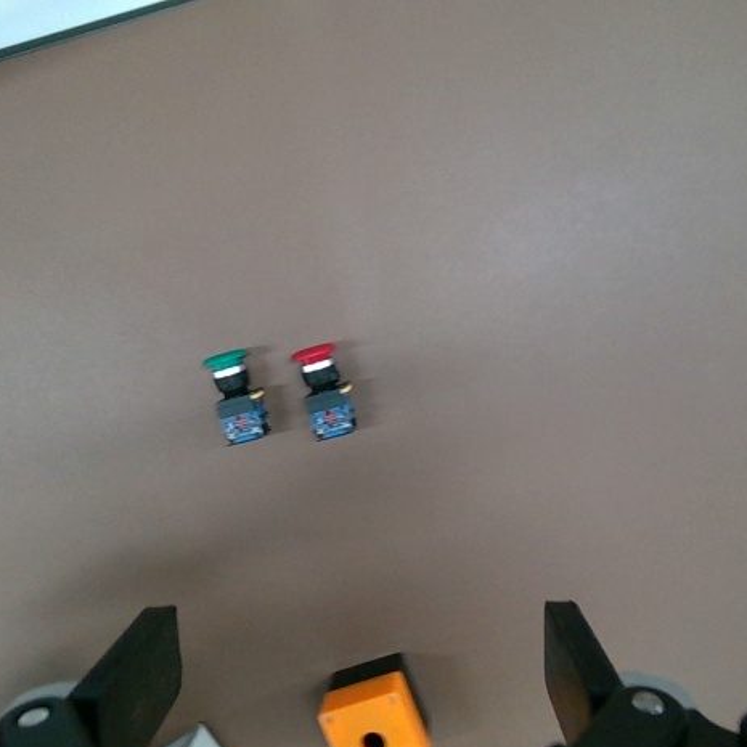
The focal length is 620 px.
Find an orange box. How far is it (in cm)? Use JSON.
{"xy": [378, 722], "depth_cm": 52.3}
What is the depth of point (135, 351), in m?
0.56
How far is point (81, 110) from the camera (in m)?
0.53
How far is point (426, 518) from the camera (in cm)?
56.0
